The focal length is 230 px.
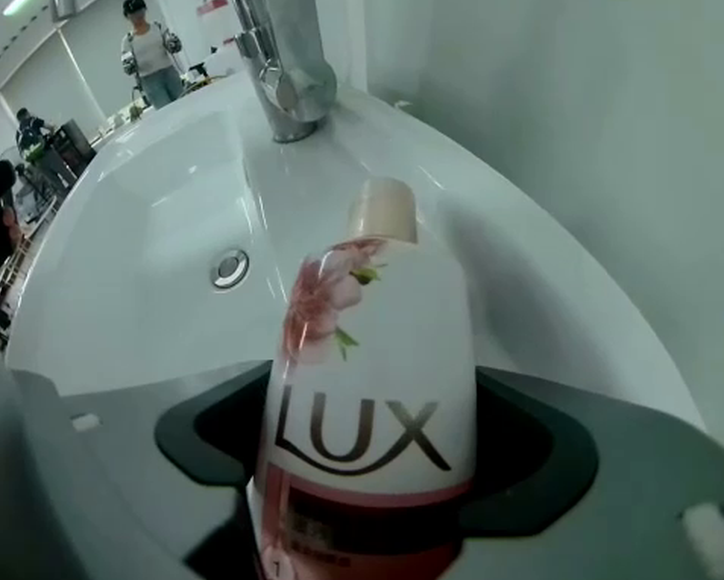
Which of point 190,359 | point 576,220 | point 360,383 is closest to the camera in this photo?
point 360,383

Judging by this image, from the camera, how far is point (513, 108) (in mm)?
154

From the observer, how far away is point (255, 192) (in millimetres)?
169

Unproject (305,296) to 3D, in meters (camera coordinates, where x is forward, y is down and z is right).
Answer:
(0.086, 0.003, -0.021)

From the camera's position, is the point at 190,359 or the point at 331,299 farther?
the point at 190,359

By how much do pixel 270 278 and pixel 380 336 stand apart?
0.246m

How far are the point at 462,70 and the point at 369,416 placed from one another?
1.044ft

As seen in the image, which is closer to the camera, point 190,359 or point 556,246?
point 556,246

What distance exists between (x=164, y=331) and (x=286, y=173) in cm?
28.9

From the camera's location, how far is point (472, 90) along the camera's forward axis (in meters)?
0.179

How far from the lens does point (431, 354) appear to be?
0.077 metres

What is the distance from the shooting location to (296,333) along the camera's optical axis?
83 millimetres

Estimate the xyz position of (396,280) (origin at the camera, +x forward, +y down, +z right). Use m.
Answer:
(0.084, -0.004, 0.013)

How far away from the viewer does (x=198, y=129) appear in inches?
12.45

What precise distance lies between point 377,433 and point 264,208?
160 millimetres

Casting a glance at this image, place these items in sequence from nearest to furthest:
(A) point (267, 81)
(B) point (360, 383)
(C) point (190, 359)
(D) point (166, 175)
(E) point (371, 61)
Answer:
(B) point (360, 383) < (A) point (267, 81) < (C) point (190, 359) < (E) point (371, 61) < (D) point (166, 175)

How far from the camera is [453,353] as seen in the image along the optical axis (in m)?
0.079

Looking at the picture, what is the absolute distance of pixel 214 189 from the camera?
14.57 inches

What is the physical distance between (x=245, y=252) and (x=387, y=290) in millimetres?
297

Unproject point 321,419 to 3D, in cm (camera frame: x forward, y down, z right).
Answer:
(7.3, 4.4, -1.3)

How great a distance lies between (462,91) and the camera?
0.191 m

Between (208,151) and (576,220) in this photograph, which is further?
(208,151)

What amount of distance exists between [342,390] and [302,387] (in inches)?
0.55
